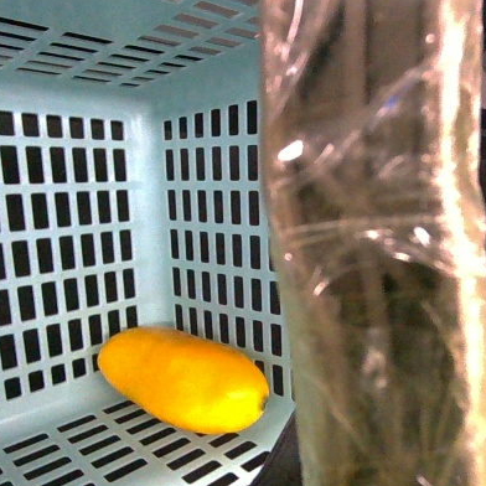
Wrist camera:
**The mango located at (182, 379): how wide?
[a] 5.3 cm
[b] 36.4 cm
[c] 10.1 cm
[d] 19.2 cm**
a

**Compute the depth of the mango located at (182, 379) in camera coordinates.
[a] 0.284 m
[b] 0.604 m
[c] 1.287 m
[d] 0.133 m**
a

